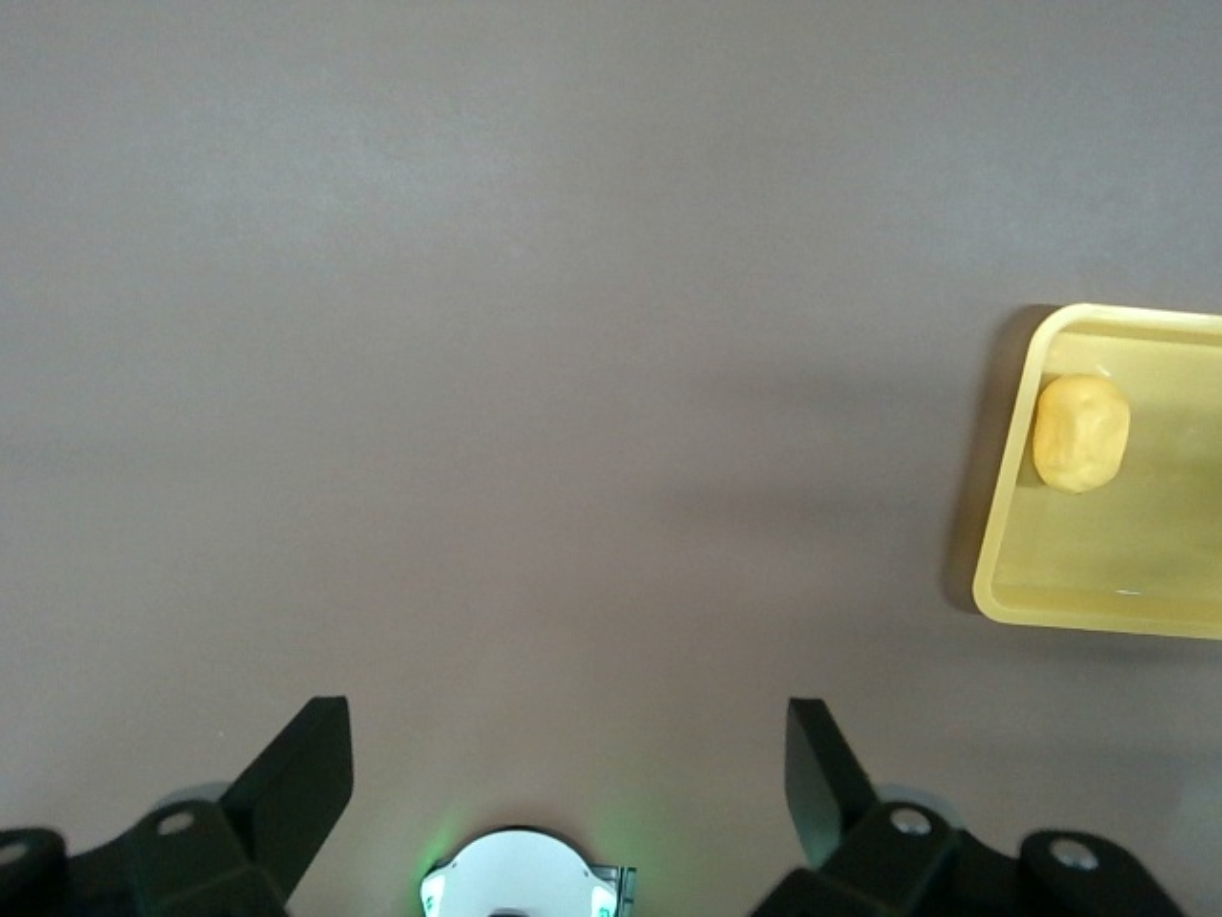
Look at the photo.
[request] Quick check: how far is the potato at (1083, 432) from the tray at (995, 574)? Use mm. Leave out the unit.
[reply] 139
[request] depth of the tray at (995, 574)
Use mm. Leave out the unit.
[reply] 619
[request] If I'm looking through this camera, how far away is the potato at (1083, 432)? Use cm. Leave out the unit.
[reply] 54.8
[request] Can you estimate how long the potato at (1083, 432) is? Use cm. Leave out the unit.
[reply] 9.3
